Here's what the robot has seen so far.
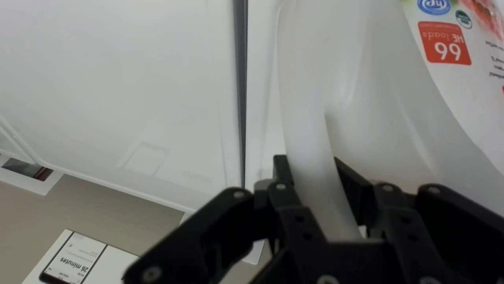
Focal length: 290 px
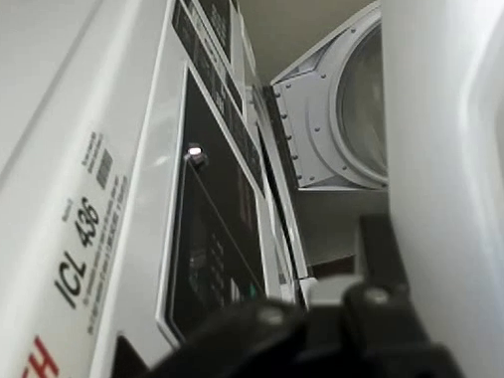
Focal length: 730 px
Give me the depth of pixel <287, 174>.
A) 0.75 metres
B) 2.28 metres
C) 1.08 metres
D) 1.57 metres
D
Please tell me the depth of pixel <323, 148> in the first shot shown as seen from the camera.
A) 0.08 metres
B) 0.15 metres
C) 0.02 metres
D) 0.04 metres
B
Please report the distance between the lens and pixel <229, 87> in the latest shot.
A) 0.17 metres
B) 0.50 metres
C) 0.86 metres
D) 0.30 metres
C
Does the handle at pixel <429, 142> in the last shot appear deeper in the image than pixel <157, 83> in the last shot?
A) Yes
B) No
B
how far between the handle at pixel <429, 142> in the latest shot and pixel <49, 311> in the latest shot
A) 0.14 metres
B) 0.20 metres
A
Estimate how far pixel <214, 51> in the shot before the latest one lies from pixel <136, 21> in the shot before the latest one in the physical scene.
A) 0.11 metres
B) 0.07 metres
A
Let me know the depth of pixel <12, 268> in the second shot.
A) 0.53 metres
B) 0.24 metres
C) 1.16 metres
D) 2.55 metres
B
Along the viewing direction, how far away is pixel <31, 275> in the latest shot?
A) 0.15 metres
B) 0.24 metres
B
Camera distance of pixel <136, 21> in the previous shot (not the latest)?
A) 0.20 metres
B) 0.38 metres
B
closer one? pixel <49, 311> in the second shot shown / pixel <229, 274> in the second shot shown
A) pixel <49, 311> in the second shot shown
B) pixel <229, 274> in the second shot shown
A
